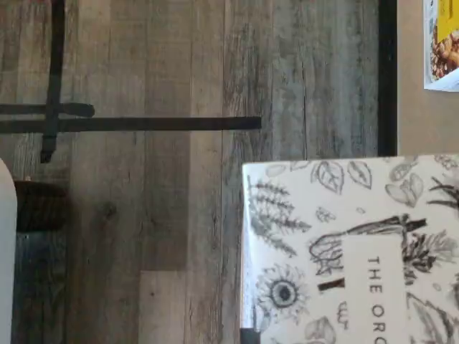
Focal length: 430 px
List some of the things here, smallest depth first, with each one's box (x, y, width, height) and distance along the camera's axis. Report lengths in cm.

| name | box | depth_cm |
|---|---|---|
| black wheel | [14, 181, 56, 52] | 46.7 |
| nut snack box | [423, 0, 36, 92] | 50.9 |
| black tape | [0, 0, 261, 163] | 61.9 |

